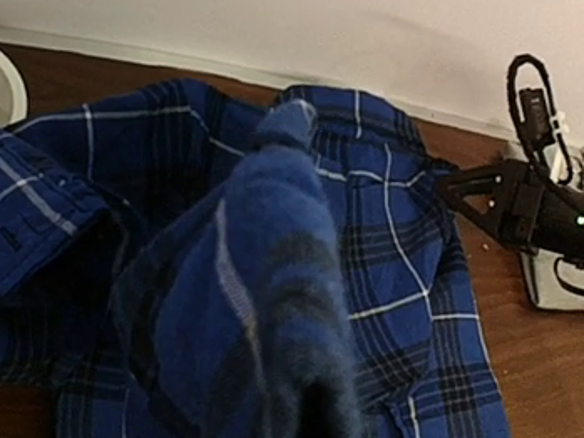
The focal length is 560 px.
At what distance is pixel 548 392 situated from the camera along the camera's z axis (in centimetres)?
51.1

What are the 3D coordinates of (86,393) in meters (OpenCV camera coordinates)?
(-0.116, 0.102, 0.299)

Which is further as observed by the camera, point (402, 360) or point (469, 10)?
point (469, 10)

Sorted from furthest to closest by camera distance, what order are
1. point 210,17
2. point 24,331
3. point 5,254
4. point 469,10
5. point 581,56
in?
point 581,56
point 469,10
point 210,17
point 24,331
point 5,254

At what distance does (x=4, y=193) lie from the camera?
0.211 meters

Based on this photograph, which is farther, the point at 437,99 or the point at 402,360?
the point at 437,99

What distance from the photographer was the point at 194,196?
404mm

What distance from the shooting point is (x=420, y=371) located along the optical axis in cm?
42.4

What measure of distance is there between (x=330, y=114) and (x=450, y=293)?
19.3cm

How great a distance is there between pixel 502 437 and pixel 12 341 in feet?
1.267

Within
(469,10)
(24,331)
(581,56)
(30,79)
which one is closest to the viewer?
(24,331)

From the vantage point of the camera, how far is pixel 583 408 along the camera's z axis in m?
0.525

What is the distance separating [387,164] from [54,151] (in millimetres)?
312

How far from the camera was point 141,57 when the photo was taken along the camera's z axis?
49.0 cm

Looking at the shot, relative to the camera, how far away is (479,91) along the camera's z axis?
0.658 meters

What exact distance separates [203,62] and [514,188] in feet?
1.013

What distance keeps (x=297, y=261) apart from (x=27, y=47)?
447mm

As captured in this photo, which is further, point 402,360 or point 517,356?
point 517,356

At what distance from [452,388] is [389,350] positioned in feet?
0.223

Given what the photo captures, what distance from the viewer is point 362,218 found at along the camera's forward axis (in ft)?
1.550

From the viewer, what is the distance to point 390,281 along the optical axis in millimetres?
454

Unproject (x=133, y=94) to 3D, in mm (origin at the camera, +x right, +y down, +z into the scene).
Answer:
(-100, -78, 338)

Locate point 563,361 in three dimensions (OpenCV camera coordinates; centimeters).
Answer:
(29.0, 15.4, 54.3)
